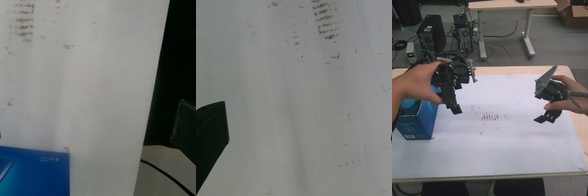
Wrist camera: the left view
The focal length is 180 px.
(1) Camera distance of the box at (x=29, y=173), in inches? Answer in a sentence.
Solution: Looking through the camera, the box at (x=29, y=173) is about 9.8 in away.
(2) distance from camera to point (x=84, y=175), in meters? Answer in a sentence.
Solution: Point (x=84, y=175) is at a depth of 0.346 m.
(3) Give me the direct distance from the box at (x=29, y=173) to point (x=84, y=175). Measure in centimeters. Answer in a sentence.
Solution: The distance from the box at (x=29, y=173) to point (x=84, y=175) is 12.7 cm.
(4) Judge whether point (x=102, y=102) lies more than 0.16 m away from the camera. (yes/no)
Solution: yes
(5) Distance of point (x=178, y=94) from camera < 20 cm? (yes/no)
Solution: no
